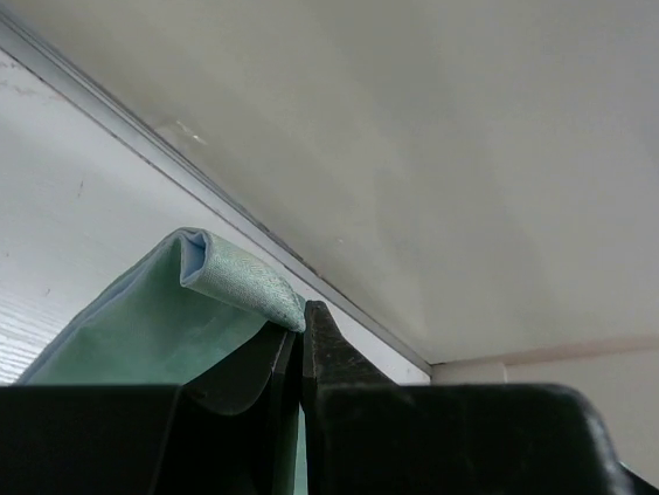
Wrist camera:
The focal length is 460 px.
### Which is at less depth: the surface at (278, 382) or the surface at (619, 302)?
It's the surface at (278, 382).

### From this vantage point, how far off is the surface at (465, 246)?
The surface at (465, 246) sits about 61.2 cm away.

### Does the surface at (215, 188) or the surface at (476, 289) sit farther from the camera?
It would be the surface at (476, 289).

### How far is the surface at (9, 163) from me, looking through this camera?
Estimated at 34.0 cm.

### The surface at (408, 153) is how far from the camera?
Somewhere near 47.2 cm.

